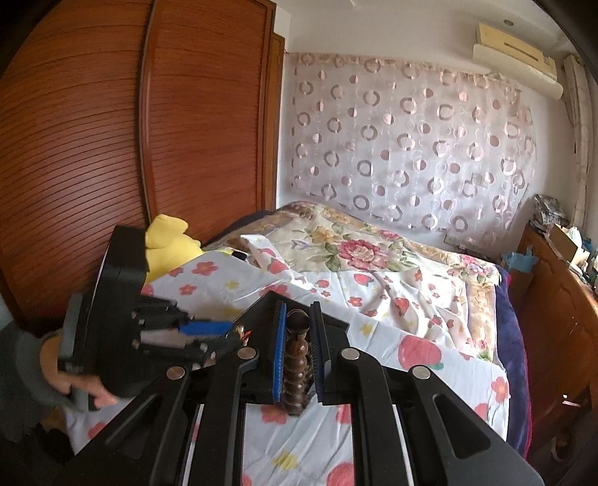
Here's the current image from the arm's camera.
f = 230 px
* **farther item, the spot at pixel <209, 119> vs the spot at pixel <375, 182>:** The spot at pixel <375, 182>
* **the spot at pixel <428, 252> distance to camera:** 44 in
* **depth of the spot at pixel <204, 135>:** 34 in
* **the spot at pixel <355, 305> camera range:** 30 in
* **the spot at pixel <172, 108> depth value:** 27 in
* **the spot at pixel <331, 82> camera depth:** 64 in
